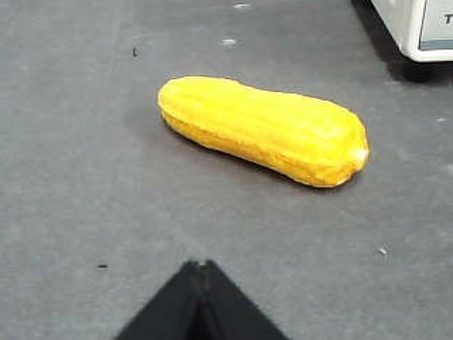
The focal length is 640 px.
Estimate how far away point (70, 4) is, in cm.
60.9
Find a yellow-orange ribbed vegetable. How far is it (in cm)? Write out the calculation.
Pixel: (299, 136)
Opposite edges: (251, 161), (273, 92)
Apparent span = sqrt((273 - 251)**2 + (161 - 92)**2) = 72 px
Real span ~ 4.0 cm
Distance = focal length * real span / apparent span = 640 * 4.0 / 72 = 35.6 cm
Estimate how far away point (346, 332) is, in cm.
26.8
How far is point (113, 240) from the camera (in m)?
0.322
